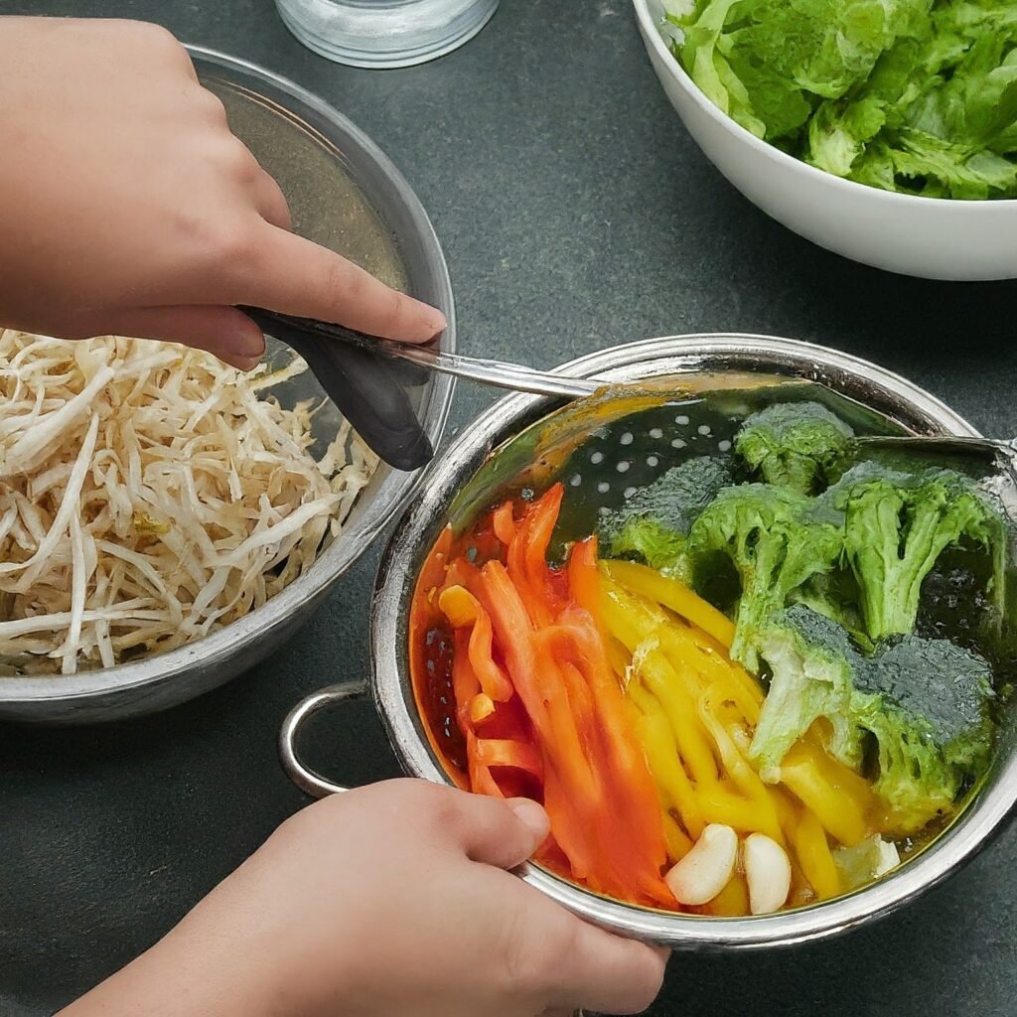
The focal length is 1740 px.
Taking its longest dimension, the green broccoli at [880, 709] measures about 8.2 cm.
Based on the photo, the length of the white garlic clove at [705, 866] is estimated at 2.8 cm.
The distance from the camera to the orange pepper strip at [619, 730] is 56.6 cm.
Side to side, the width of the white garlic clove at [705, 866] is about 1.5 cm.
A ruler laid along the orange pepper strip at [619, 730] would read about 11.8 cm.
